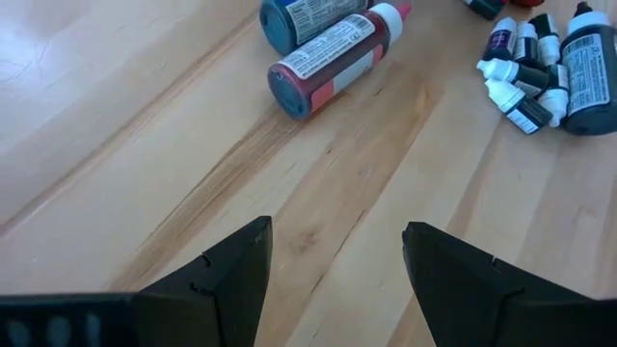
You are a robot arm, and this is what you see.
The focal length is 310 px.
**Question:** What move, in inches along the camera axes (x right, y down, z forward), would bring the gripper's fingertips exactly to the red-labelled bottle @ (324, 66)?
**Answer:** -0.1, -3.2, 2.5

